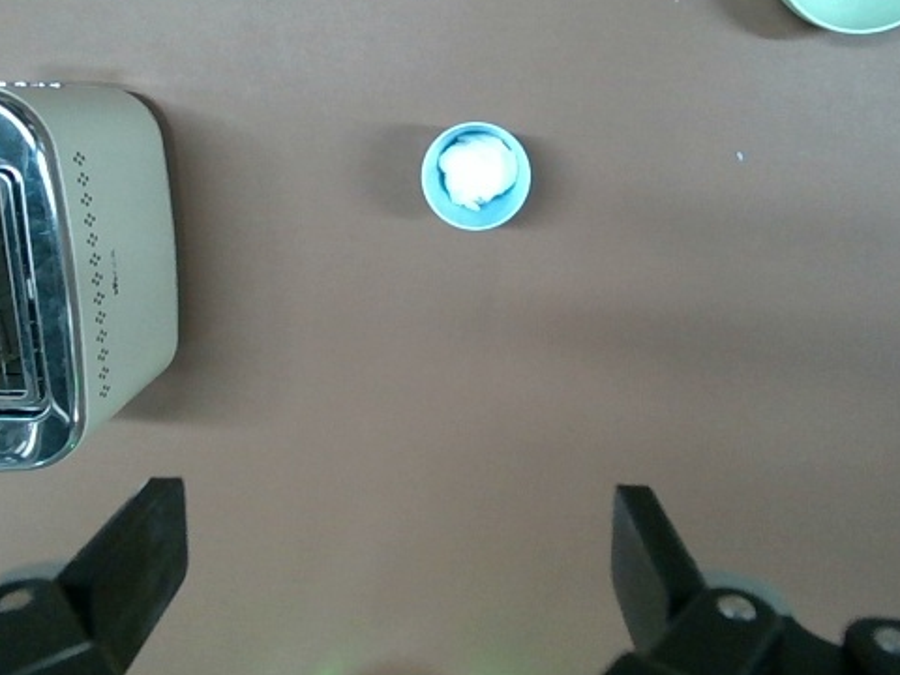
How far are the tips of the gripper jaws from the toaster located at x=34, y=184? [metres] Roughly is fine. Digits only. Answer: 0.38
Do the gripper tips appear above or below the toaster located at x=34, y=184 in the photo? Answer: below
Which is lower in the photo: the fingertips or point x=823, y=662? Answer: point x=823, y=662
